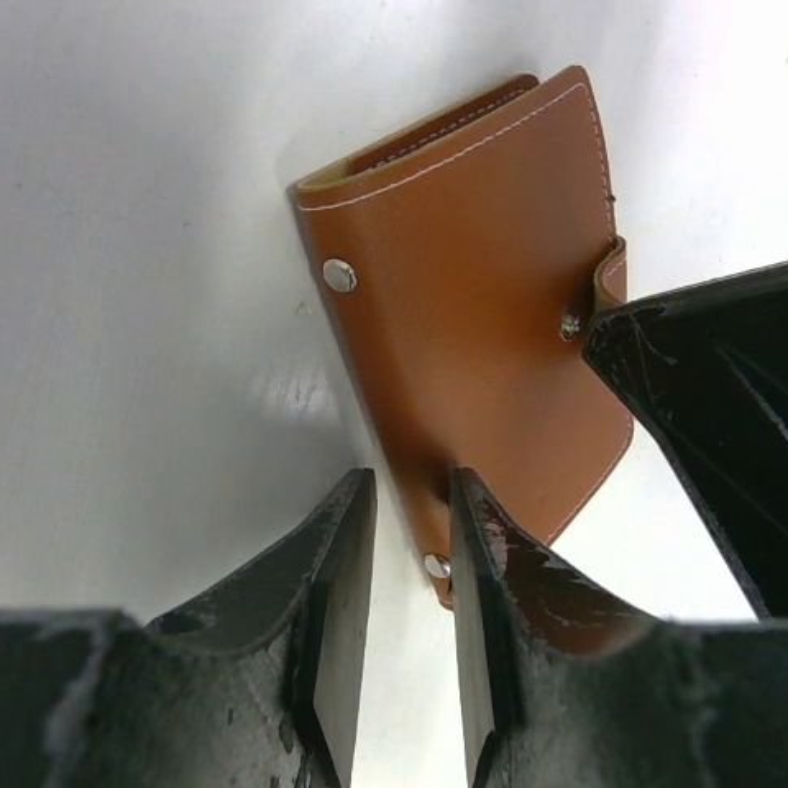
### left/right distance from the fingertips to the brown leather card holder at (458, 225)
right by 1.1 cm

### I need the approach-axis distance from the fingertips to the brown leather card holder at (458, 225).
3.1 cm

